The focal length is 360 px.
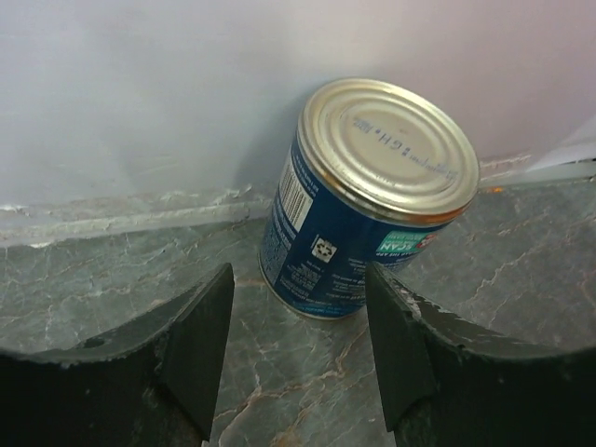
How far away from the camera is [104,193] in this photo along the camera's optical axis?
19.1 cm

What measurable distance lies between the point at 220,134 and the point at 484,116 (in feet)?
0.630

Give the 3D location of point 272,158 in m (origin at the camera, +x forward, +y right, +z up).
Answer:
(0.214, -0.018, 0.038)

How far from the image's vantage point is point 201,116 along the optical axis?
17.2 centimetres

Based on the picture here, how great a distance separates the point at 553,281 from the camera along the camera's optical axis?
28.9cm

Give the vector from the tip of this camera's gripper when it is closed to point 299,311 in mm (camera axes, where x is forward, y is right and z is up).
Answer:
(66, 0, -33)

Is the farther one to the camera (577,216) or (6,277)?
(577,216)

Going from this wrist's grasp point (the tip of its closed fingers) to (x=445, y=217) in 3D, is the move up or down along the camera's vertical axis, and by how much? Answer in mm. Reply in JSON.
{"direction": "up", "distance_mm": 21}

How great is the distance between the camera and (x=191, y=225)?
0.771 feet

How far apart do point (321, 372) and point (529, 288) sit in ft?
0.603

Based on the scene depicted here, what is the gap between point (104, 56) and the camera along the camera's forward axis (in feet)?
0.443

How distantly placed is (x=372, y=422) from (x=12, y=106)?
8.74 inches

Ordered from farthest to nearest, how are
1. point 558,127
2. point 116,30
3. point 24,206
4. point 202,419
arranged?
point 558,127, point 24,206, point 116,30, point 202,419

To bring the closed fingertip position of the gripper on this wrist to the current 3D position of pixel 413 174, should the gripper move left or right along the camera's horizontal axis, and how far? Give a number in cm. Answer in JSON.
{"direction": "right", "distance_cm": 4.7}

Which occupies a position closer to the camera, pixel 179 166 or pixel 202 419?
pixel 202 419

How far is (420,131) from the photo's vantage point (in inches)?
6.59

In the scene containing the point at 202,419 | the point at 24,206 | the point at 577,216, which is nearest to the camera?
the point at 202,419

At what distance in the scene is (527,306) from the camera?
26.7 cm

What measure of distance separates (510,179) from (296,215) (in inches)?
11.30

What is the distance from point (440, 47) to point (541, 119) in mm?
169

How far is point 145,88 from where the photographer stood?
151 mm

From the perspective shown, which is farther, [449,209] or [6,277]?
[6,277]

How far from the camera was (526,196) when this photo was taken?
1.135 ft

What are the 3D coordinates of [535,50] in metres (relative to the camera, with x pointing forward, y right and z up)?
(0.220, 0.141, 0.105)

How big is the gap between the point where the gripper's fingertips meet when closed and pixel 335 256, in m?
0.024

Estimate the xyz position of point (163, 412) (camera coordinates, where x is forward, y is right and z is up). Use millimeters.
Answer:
(75, -29, -40)

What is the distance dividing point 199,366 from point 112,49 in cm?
11.8
